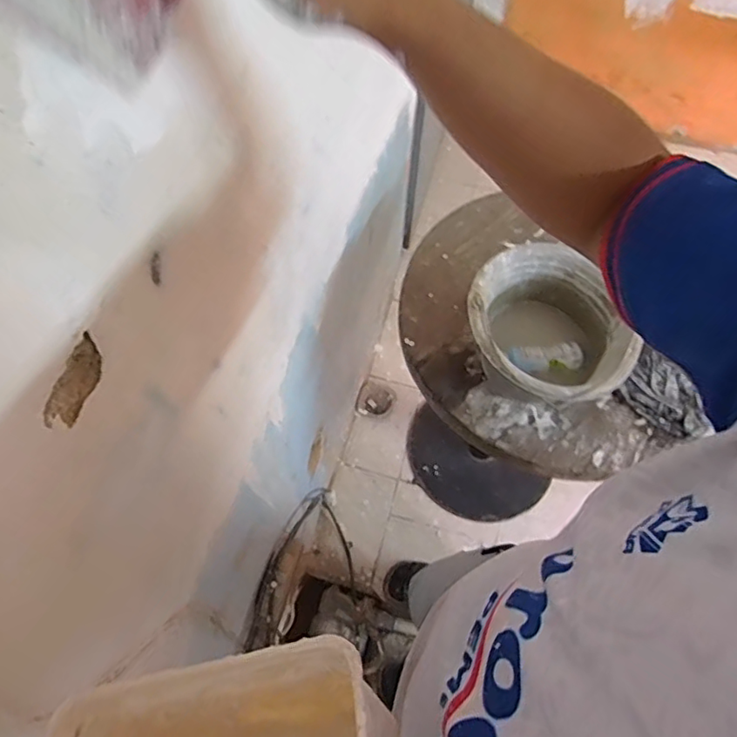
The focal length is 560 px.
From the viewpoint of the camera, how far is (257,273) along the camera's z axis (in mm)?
640

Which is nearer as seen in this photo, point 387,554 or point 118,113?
point 118,113

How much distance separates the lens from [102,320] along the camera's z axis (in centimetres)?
37.2

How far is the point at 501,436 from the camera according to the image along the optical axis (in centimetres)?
90.7

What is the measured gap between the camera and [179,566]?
0.649 metres

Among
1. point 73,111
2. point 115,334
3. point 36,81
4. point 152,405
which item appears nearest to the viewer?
point 36,81

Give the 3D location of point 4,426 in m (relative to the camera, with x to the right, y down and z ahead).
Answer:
(-0.205, 0.033, 0.315)

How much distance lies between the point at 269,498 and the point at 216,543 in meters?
0.198

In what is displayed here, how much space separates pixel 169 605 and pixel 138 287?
408mm

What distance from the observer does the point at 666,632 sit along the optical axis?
0.236 m

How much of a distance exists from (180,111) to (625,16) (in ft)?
7.547

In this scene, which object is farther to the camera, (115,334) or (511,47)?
(115,334)

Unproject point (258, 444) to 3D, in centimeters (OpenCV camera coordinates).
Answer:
(-16.6, 11.5, 84.4)

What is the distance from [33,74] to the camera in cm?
26.7

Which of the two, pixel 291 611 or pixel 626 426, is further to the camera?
pixel 291 611

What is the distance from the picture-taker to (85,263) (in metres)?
0.337

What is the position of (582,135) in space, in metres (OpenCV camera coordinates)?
(0.142, -0.155, 0.372)

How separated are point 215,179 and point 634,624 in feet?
1.419

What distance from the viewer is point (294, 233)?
74.2 cm

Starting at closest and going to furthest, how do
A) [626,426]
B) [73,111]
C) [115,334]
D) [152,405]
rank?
[73,111]
[115,334]
[152,405]
[626,426]

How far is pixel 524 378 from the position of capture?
76.8cm

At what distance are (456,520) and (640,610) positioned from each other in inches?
55.30

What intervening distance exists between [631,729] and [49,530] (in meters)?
0.372
